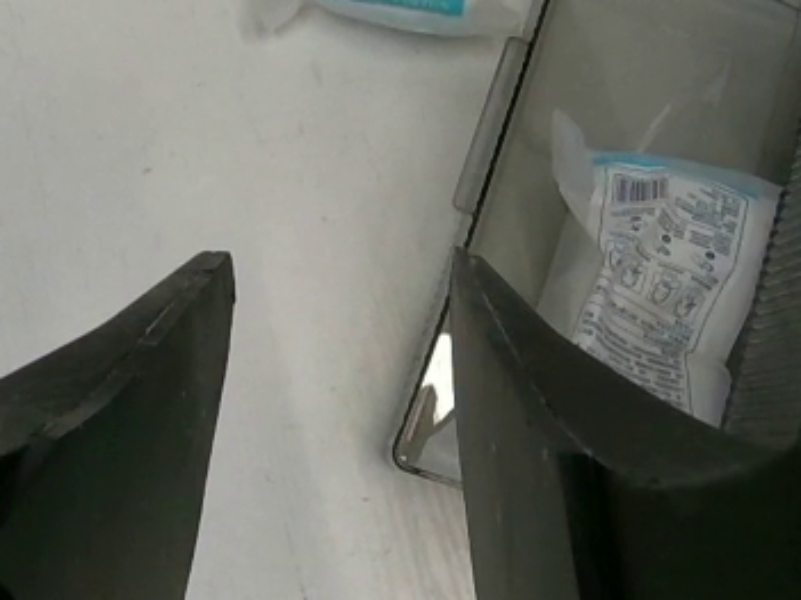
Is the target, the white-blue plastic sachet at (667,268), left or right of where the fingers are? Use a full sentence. In this image, the white-blue plastic sachet at (667,268) sits on the gripper's right.
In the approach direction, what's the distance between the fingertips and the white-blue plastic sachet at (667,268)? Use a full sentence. The white-blue plastic sachet at (667,268) lies ahead of the gripper tips, along the gripper axis, by 8.7 cm.
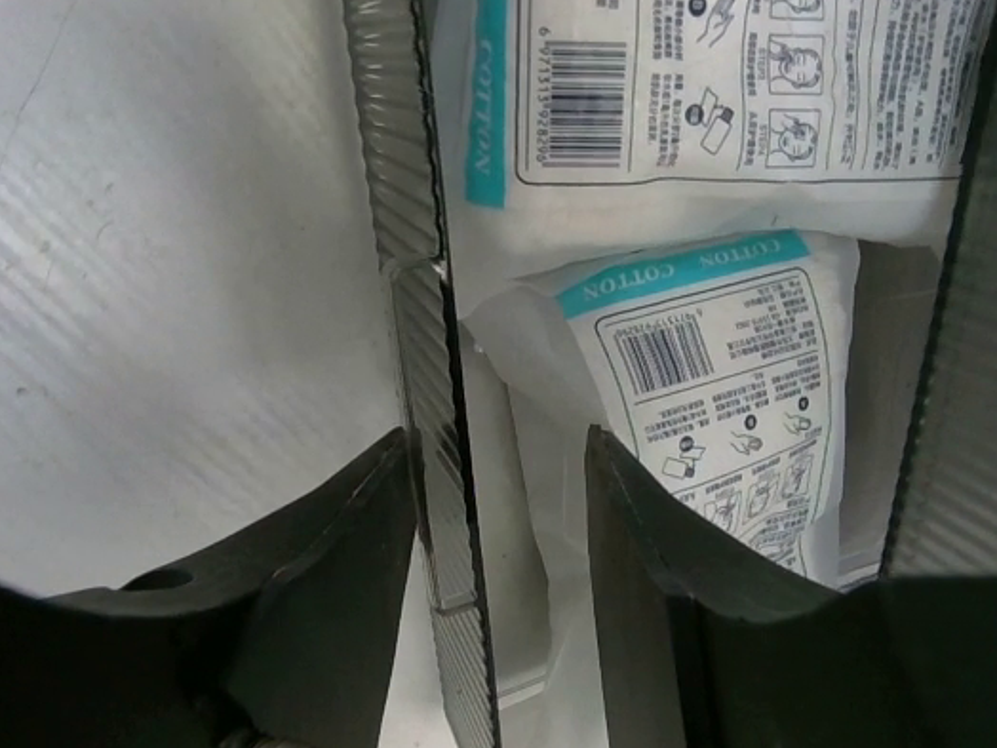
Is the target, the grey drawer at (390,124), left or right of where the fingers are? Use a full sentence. In this image, the grey drawer at (390,124) sits on the gripper's left.
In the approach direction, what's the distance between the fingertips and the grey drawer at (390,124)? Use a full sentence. The grey drawer at (390,124) lies ahead of the gripper tips, along the gripper axis, by 3.9 cm.
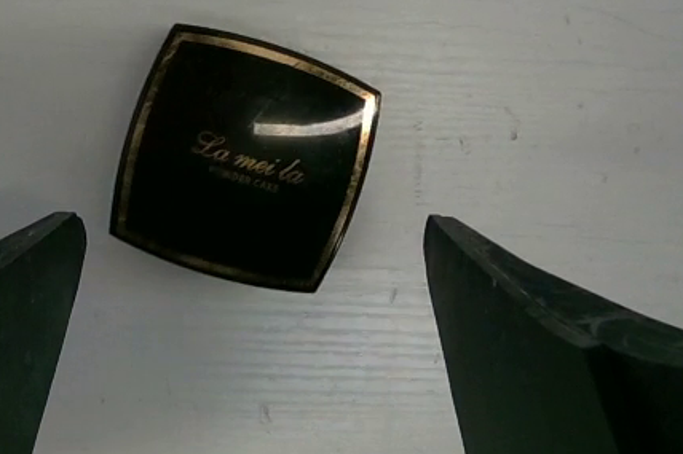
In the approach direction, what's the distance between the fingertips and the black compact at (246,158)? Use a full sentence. The black compact at (246,158) lies ahead of the gripper tips, along the gripper axis, by 2.6 cm.
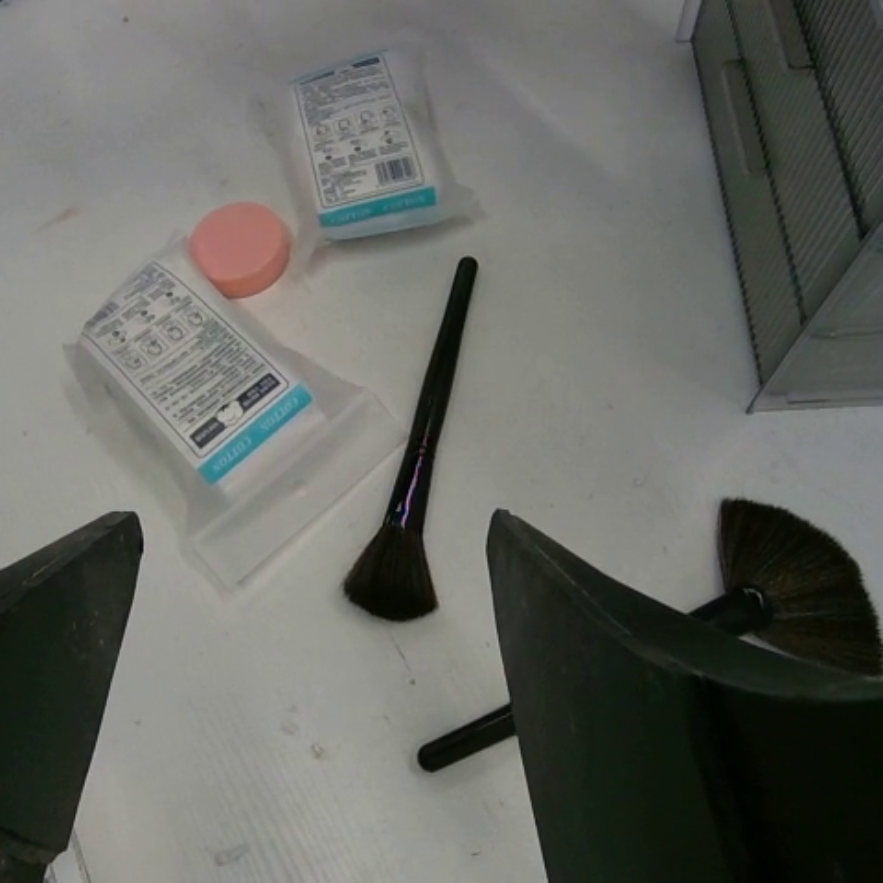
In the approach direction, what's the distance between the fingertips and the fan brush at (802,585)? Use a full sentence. The fan brush at (802,585) lies ahead of the gripper tips, along the gripper axis, by 5.6 cm.
